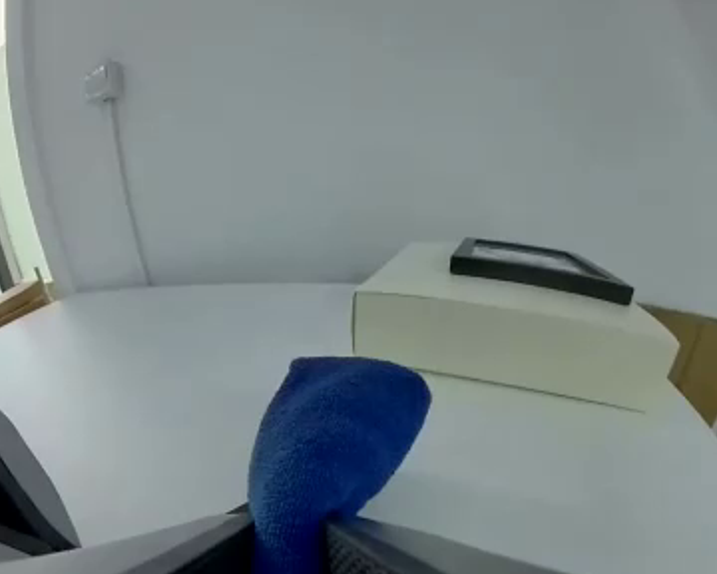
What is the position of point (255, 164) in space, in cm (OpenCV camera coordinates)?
(-17.3, -22.6, 52.4)

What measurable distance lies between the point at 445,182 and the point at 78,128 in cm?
79.8

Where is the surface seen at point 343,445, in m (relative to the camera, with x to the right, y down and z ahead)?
(-0.004, 0.059, 0.103)

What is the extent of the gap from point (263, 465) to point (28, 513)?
9.3 cm

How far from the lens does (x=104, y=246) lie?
22.82 inches

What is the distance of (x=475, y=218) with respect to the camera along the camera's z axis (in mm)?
522

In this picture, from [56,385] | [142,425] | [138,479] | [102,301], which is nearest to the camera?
[138,479]

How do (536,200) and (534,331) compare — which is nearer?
(534,331)

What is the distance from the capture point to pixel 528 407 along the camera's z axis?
191mm

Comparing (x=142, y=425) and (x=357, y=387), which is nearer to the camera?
(x=357, y=387)

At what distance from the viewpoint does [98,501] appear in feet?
0.313

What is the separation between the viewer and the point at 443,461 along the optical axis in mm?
146

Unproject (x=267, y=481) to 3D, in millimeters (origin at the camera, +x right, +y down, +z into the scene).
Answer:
(-30, 67, 87)

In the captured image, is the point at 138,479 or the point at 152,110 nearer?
the point at 138,479

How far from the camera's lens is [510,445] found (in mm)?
157

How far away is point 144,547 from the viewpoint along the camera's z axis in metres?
0.046

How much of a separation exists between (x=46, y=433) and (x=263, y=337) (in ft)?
0.727

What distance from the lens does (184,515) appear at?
100 millimetres

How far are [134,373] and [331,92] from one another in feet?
1.681

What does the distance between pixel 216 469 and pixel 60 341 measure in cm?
41.2

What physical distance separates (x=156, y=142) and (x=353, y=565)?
0.722 meters

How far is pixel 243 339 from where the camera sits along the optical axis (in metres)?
0.292

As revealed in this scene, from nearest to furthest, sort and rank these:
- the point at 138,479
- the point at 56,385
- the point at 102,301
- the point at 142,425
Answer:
the point at 138,479 < the point at 142,425 < the point at 56,385 < the point at 102,301
